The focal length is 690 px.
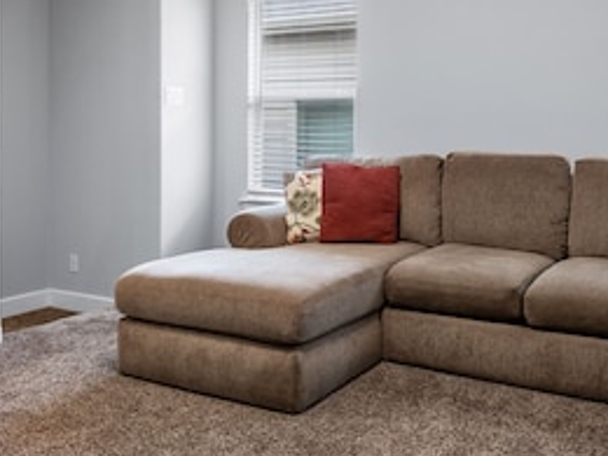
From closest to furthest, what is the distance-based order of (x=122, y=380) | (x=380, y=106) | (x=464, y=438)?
(x=464, y=438) < (x=122, y=380) < (x=380, y=106)

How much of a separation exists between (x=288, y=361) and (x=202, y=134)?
2.52 meters

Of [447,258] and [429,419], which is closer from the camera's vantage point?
[429,419]

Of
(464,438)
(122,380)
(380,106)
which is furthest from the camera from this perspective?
(380,106)

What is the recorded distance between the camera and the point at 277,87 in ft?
15.5

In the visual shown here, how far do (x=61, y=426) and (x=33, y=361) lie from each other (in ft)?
2.87

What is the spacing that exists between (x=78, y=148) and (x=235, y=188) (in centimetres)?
107

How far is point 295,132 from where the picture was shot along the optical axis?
4702 millimetres

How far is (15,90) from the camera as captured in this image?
183 inches

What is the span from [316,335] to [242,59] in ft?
8.57

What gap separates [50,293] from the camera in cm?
496

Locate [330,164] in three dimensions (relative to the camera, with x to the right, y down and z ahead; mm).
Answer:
(157, -361, 3818)

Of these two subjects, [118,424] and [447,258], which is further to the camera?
[447,258]

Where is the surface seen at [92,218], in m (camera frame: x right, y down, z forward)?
(-1.38, -0.09, 4.76)

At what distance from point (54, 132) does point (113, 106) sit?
21.5 inches

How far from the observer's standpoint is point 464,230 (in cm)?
359

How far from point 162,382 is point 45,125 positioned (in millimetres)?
2548

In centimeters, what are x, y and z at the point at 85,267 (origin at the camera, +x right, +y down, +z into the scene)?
(-143, 24, 483)

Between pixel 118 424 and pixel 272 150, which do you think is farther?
pixel 272 150

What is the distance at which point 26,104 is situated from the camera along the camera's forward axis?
15.5 ft

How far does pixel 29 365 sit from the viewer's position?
341 cm

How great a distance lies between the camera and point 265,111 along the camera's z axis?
4799mm

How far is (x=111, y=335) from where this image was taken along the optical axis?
389cm
